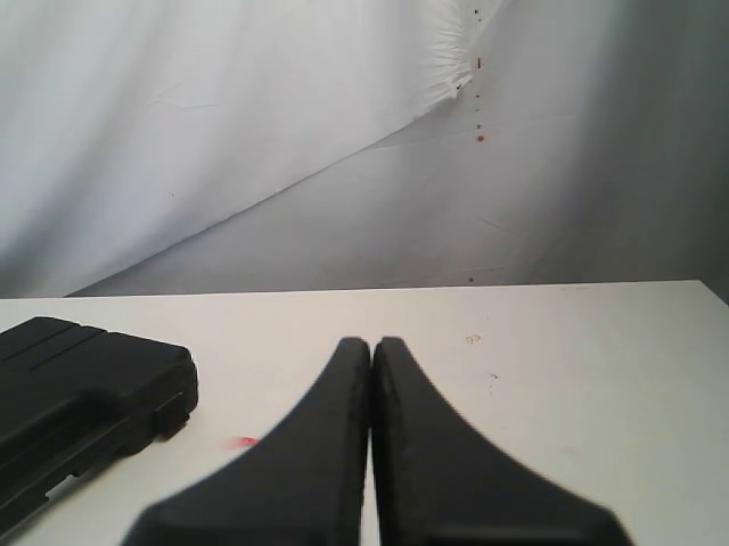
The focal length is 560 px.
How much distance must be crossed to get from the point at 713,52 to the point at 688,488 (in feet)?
2.283

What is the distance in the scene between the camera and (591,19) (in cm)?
82.0

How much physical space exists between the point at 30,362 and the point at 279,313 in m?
0.257

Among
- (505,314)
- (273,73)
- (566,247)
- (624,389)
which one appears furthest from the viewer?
(566,247)

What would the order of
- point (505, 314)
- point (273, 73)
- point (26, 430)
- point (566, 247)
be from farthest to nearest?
point (566, 247) > point (273, 73) > point (505, 314) > point (26, 430)

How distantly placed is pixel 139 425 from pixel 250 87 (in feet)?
1.875

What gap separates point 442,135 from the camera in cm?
88.6

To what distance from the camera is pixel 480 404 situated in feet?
1.576

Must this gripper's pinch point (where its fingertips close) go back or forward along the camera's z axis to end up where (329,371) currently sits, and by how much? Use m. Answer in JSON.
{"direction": "back", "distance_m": 0.021}

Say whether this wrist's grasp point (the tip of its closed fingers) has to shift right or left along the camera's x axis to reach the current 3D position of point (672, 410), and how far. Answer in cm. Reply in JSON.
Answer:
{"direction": "right", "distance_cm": 25.1}

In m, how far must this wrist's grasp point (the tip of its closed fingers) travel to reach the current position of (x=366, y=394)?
0.024

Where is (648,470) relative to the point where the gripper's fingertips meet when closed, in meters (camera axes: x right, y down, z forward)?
(0.200, 0.123, 0.282)

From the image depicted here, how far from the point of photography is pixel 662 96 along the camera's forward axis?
853 millimetres

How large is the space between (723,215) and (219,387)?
2.759 feet

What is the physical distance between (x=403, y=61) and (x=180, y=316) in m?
0.488

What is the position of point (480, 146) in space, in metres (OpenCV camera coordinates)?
(0.185, -0.165, 0.891)

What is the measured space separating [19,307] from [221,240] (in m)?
0.322

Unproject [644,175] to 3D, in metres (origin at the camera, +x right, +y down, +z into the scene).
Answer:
(0.446, -0.118, 0.900)

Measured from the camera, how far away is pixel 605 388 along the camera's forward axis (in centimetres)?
49.3

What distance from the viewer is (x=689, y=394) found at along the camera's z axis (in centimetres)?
48.1

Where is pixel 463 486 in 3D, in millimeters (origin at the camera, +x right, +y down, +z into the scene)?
(11, 26, 63)

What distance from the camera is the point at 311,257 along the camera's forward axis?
0.972 m

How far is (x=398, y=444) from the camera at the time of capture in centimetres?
7.5

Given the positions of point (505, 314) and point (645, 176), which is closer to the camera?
point (505, 314)

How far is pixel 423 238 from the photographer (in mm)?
953

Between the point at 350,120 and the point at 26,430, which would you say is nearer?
the point at 26,430
